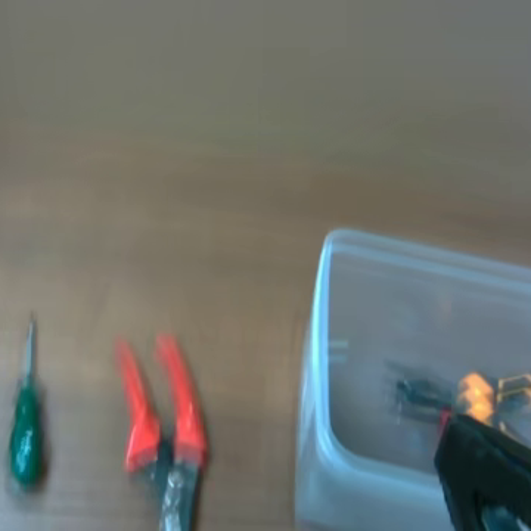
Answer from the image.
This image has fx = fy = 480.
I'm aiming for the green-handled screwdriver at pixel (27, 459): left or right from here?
left
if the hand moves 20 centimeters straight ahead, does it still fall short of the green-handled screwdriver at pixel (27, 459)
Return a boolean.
false
